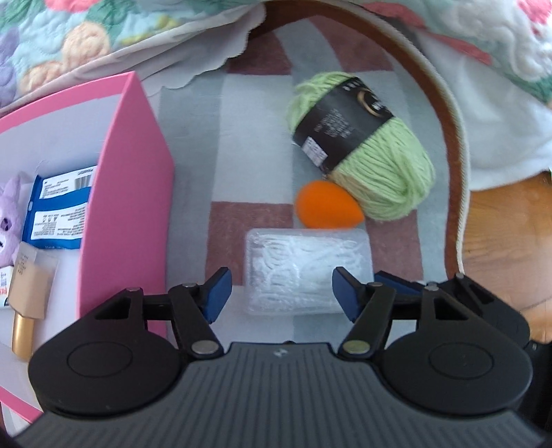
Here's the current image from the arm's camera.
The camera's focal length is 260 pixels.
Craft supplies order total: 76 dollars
depth of the orange egg-shaped sponge seen at (325,204)
Answer in metres. Just the number.
0.176

Need the closer of the pink box seen at (128,193) and the green yarn skein seen at (365,151) to the camera.
pink box

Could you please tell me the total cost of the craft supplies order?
76 dollars

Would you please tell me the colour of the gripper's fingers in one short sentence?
The gripper's fingers are black.

Need depth of the surface at (91,307) from the camera. Answer in metres. Just the number.
0.075

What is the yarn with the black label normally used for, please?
Knitting or crocheting

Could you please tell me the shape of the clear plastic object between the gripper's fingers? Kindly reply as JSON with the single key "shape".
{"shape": "rectangular"}

